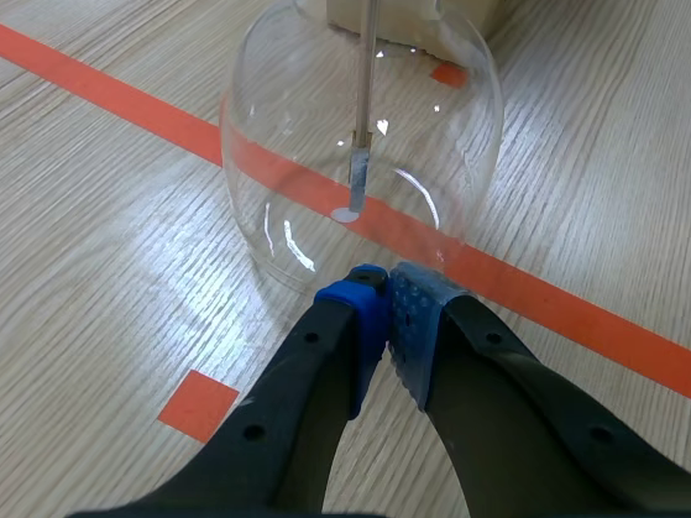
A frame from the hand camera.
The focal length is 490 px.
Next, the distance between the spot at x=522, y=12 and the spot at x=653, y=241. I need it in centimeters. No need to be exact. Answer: 17
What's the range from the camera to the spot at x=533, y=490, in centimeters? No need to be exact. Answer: 7
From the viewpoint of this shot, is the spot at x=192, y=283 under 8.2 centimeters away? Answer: no
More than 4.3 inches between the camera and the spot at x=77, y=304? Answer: yes
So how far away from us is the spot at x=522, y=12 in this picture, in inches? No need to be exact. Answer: 12
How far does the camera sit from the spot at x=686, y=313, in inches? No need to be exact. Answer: 8
